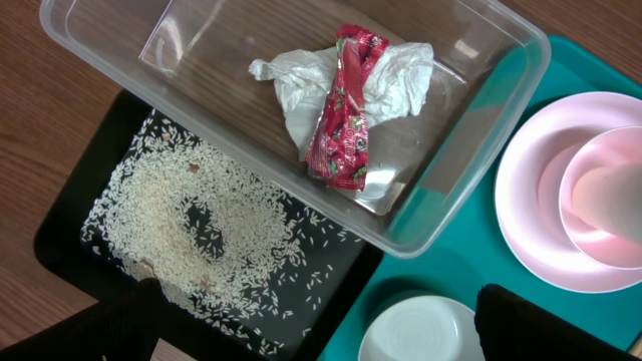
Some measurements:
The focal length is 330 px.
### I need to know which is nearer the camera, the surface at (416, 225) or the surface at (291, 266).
surface at (416, 225)

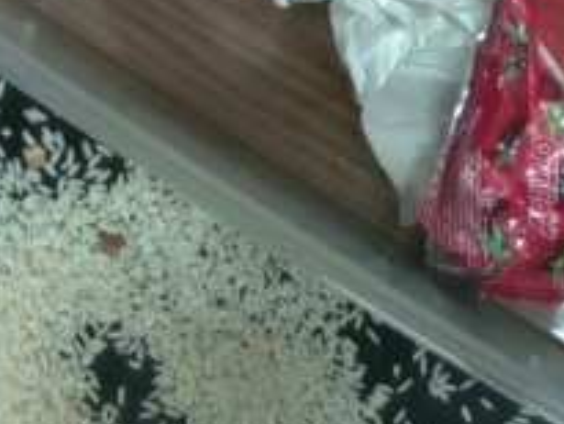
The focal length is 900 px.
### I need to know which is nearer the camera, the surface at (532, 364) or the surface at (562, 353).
surface at (532, 364)

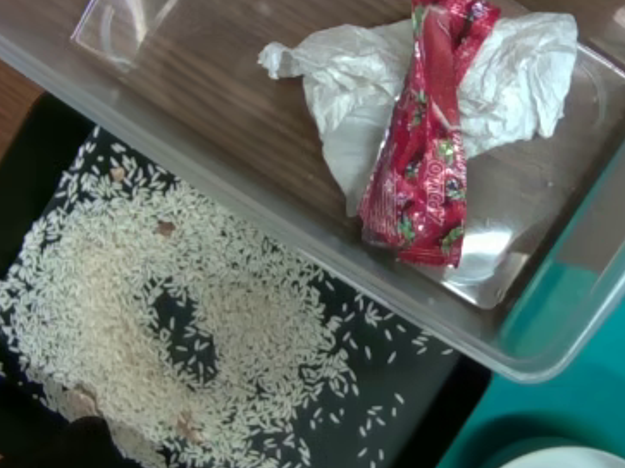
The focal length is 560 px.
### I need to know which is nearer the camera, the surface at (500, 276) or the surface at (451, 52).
surface at (451, 52)

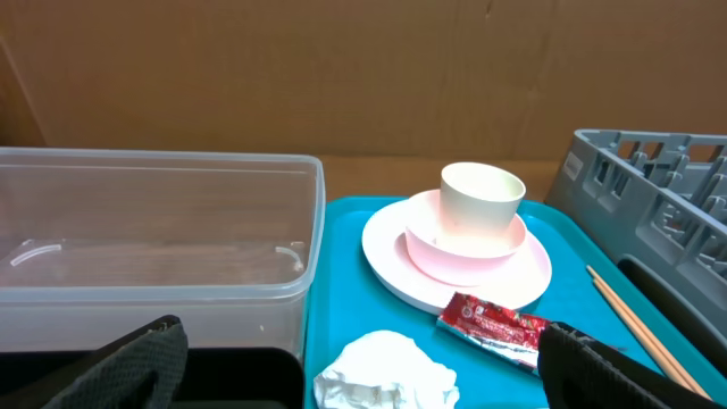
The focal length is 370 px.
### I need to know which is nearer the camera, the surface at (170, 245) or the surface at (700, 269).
surface at (700, 269)

